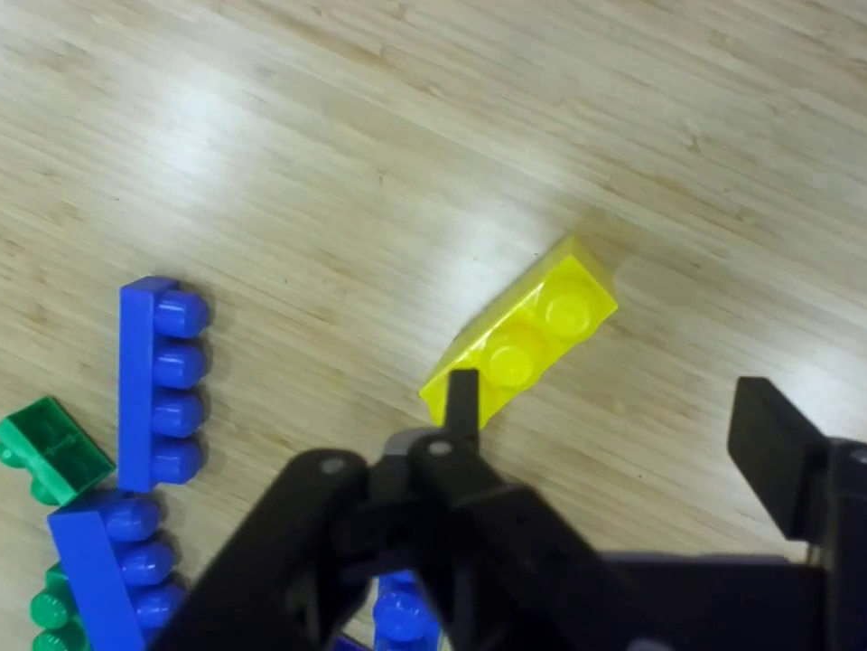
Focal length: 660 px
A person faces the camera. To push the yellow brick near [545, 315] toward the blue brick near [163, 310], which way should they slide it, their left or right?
Right.
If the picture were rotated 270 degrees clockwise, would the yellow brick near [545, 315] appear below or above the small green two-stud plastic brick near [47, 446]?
Above.
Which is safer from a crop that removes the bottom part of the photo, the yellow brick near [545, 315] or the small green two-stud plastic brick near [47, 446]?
The yellow brick.
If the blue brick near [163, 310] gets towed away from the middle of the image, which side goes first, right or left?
Left.
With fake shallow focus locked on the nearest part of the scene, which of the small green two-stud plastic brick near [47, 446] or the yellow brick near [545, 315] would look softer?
The small green two-stud plastic brick.
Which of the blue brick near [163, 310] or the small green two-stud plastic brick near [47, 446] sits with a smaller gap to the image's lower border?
The small green two-stud plastic brick.
